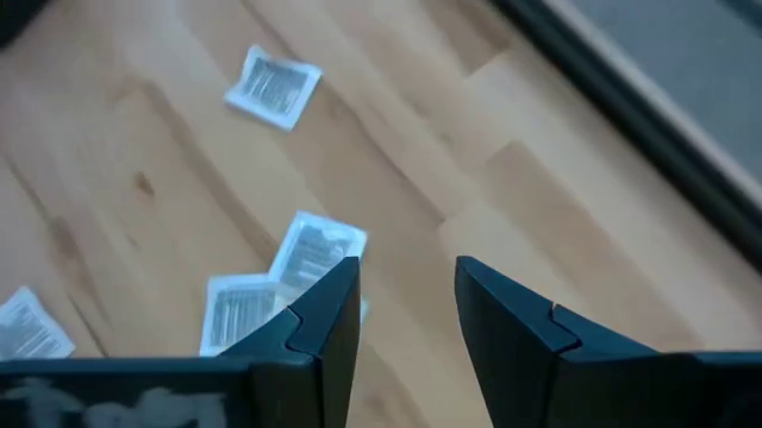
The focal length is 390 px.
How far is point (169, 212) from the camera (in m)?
0.269
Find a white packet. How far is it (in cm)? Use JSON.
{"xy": [270, 93], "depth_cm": 27.8}
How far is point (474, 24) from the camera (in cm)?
27.9
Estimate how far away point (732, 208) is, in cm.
22.9
